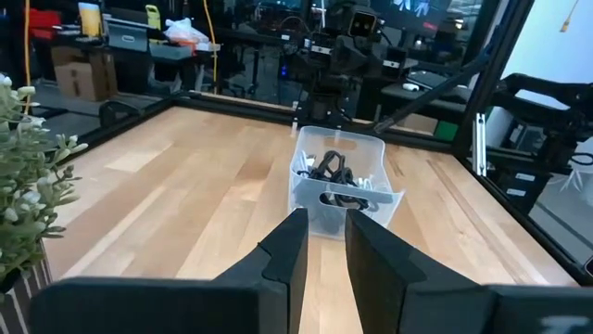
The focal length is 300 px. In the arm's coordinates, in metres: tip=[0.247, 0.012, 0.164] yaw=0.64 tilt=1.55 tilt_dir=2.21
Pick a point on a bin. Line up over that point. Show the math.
Bin: pixel (306, 189)
Spot straight below the gripper: below the image
Error right in the image: about 0.014 m
Error up in the image: about 0.248 m
Image right, in the arm's axes = (cos(yaw), sin(yaw)) = (cos(0.64), sin(0.64)) = (0.802, 0.597)
Image up, in the arm's axes = (-sin(yaw), cos(yaw)) = (-0.597, 0.802)
Move = error right * image right + error up * image up = 0.014 * (0.802, 0.597) + 0.248 * (-0.597, 0.802) = (-0.137, 0.207) m
Target = tip + move = (0.247, 0.012) + (-0.137, 0.207) = (0.110, 0.219) m
Distance to move = sqrt((-0.137)^2 + 0.207^2) = 0.248 m
Lined up to begin with (within 0.02 m)? 0.248 >= 0.02, so no
